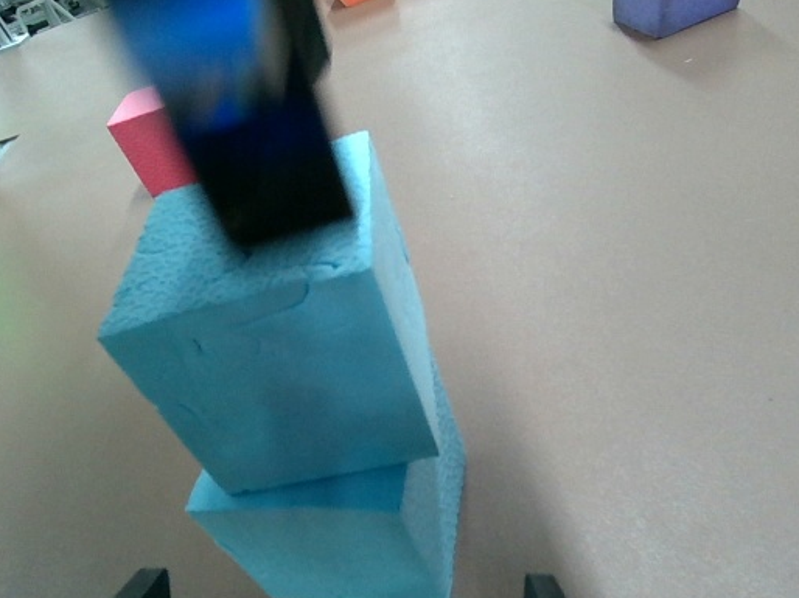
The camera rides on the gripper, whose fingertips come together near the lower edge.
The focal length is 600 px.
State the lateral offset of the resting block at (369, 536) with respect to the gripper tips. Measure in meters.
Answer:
right: 0.005
